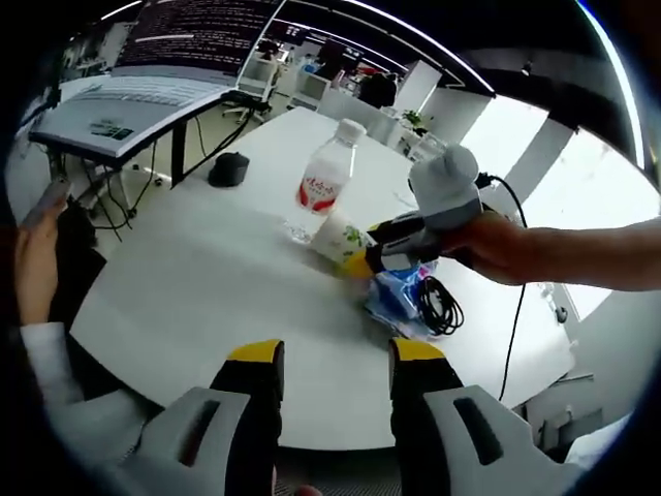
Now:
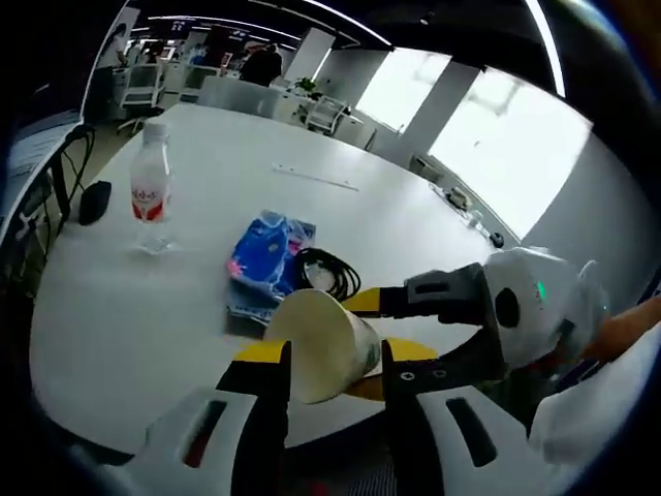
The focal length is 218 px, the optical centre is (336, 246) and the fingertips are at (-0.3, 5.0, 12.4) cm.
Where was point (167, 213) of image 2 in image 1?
[331, 210]
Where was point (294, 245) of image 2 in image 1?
[423, 271]
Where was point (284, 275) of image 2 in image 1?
[413, 295]
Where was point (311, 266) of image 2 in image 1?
[432, 293]
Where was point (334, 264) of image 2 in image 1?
[447, 297]
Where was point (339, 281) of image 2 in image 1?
[446, 313]
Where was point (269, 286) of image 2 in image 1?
[407, 303]
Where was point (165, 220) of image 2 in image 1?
[327, 215]
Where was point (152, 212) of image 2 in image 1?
[320, 204]
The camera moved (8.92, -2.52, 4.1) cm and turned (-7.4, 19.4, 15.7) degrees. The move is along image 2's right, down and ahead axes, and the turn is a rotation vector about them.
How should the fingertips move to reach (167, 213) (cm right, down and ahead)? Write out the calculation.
In image 1: (331, 210)
Lens distortion: too large to triangulate
Estimated depth ≈ 19.8 cm
Right of the camera ≈ -19.9 cm
Down from the camera ≈ -3.9 cm
From the fingertips = (right, down, depth) - fingertips = (-19.9, -3.9, 19.8) - (-0.3, 5.0, 12.4) = (-19.6, -8.9, 7.4) cm
Between the fingers? no
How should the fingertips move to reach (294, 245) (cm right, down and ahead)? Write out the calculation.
In image 1: (423, 271)
Lens distortion: too large to triangulate
Estimated depth ≈ 33.8 cm
Right of the camera = (x - centre x) * depth / focal length = (294 - 336) * 33.8 / 218 = -6.5 cm
Down from the camera = (y - centre y) * depth / focal length = (245 - 246) * 33.8 / 218 = -0.2 cm
From the fingertips = (right, down, depth) - fingertips = (-6.5, -0.2, 33.8) - (-0.3, 5.0, 12.4) = (-6.2, -5.2, 21.4) cm
Between the fingers? no
